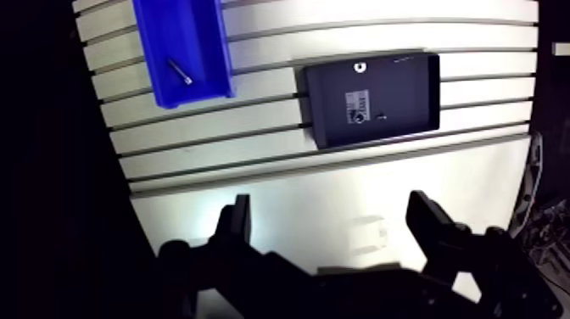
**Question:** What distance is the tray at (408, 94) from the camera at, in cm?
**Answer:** ~47.7 cm

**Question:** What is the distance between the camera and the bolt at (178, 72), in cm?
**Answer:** ~44.7 cm

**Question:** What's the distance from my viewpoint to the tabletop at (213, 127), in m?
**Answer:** ~0.500 m

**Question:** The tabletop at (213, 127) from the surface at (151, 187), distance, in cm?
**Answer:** ~16.3 cm

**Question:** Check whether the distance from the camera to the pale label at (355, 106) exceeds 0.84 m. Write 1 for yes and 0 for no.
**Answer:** 0

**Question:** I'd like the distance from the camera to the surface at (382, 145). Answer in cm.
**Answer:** ~52.7 cm

